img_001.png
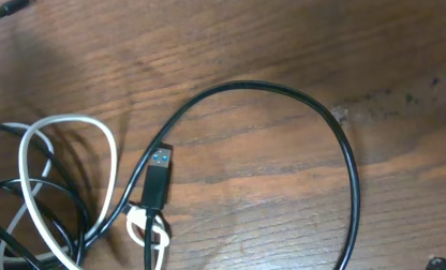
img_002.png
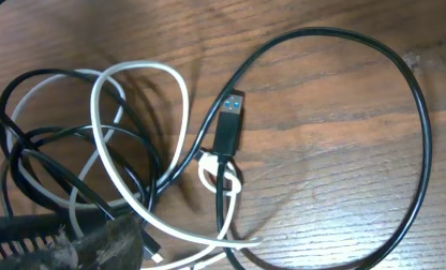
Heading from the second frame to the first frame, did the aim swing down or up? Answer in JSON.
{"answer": "up"}
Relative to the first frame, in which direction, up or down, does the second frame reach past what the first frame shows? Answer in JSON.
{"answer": "down"}
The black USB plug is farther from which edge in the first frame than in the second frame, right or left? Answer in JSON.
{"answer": "right"}
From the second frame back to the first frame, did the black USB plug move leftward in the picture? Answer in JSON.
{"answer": "yes"}
